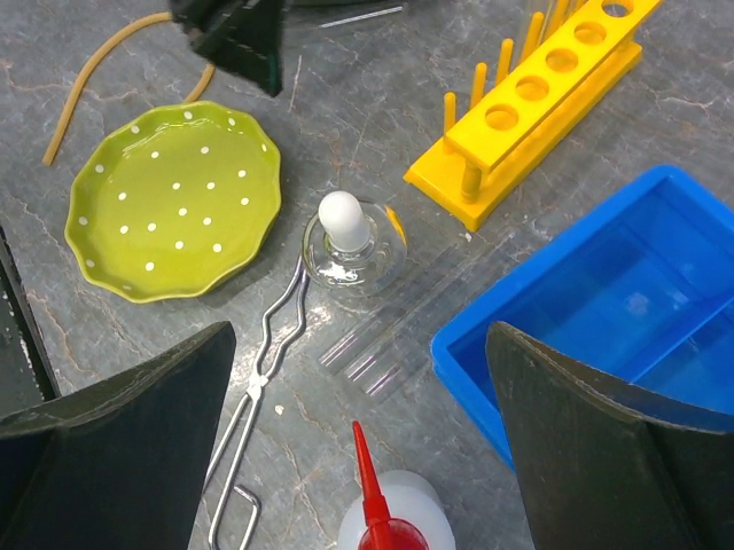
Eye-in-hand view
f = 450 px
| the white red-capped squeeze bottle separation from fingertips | 10cm |
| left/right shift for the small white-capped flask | 1cm to the left |
